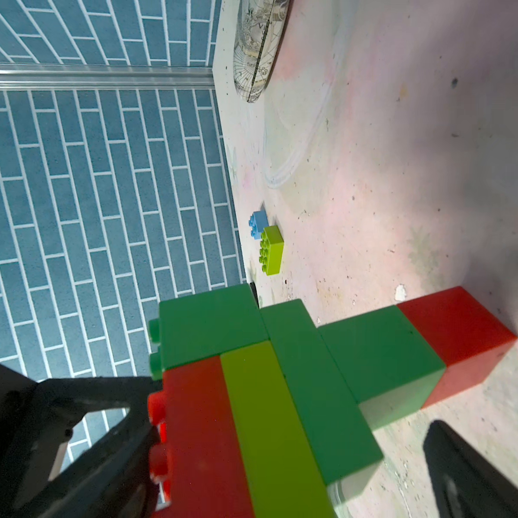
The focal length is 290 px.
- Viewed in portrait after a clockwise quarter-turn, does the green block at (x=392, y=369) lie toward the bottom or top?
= bottom
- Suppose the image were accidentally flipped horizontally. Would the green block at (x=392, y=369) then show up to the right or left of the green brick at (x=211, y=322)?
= left
